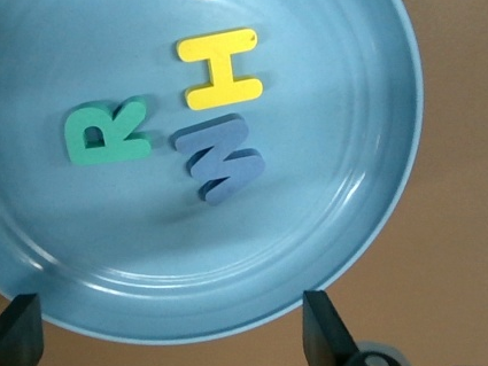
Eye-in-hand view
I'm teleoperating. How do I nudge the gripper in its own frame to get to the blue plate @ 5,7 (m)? 0.06m left, 0.11m up, 0.01m forward
